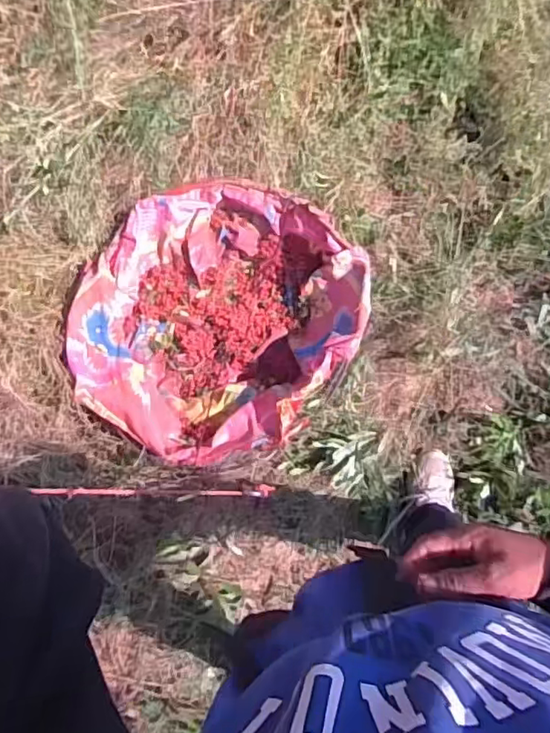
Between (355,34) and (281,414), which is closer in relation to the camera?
(281,414)

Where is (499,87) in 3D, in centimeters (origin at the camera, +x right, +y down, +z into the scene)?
(54.4, -67.5, 141.1)

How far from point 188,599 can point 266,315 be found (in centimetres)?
66.4

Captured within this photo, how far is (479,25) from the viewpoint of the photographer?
1.314 m

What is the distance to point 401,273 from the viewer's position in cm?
135.0

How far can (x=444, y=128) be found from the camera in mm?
1402

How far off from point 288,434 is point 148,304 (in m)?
0.485

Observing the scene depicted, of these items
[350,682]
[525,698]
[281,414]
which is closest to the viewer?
[525,698]

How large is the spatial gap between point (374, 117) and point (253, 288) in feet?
1.675

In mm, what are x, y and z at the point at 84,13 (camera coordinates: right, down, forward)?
(-452, -837, 1382)

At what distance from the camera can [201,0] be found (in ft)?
4.462

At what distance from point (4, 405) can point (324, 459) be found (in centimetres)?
68.6

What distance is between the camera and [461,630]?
1.120 feet

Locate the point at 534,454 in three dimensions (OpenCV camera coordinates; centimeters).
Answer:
(58.9, 20.0, 132.3)

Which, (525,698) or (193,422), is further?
(193,422)

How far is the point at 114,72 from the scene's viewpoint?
1389 millimetres

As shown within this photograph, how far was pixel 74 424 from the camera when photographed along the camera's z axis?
1.270m

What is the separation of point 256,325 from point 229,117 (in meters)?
0.493

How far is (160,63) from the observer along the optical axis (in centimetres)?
138.1

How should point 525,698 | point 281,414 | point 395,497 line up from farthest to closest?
point 395,497 → point 281,414 → point 525,698

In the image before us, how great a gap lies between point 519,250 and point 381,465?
58.7 cm

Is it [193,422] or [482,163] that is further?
[482,163]

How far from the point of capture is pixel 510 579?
424 mm
